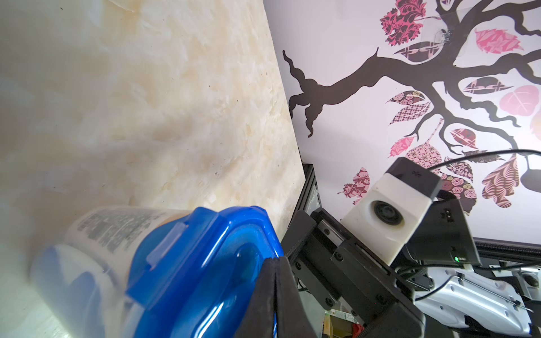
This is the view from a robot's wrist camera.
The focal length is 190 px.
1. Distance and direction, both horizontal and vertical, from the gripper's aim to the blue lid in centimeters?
2.7 cm to the left, 2.7 cm up
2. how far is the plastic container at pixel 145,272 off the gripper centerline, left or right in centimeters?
4.7 cm to the left
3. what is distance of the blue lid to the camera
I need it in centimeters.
6.8 cm
